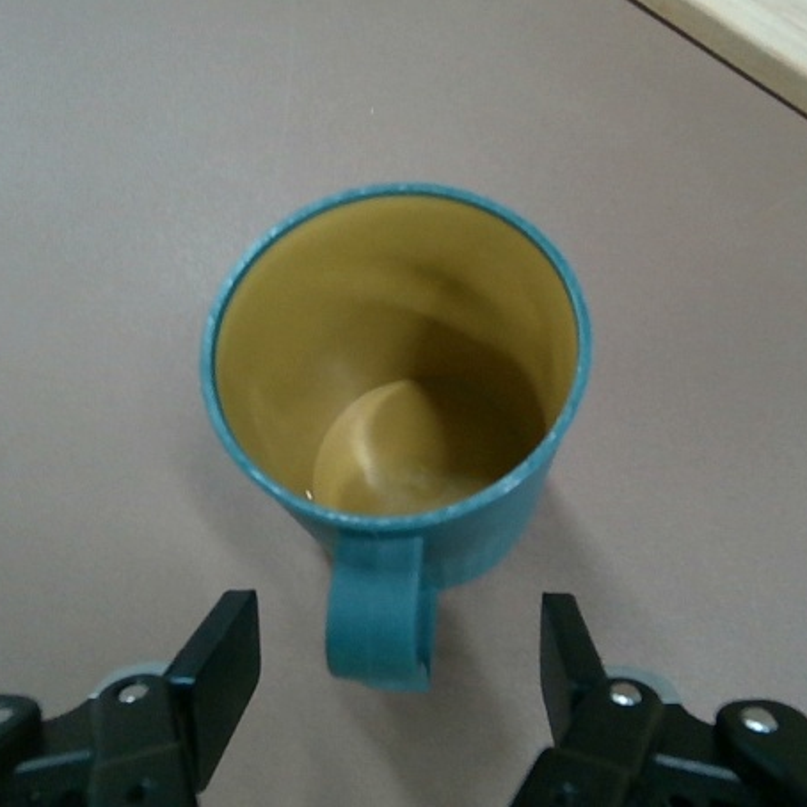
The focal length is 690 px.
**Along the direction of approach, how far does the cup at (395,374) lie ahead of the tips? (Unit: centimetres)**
about 8.1 centimetres

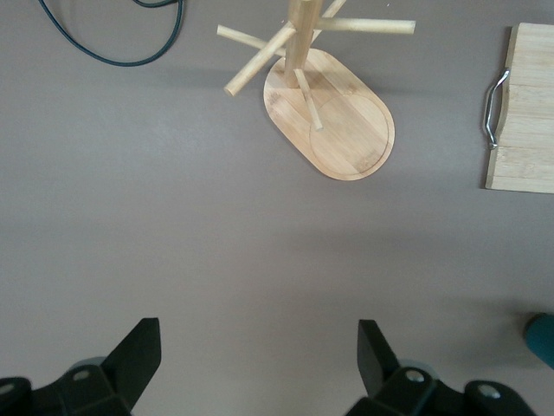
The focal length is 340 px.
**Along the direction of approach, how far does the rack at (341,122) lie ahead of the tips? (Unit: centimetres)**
about 35.4 centimetres

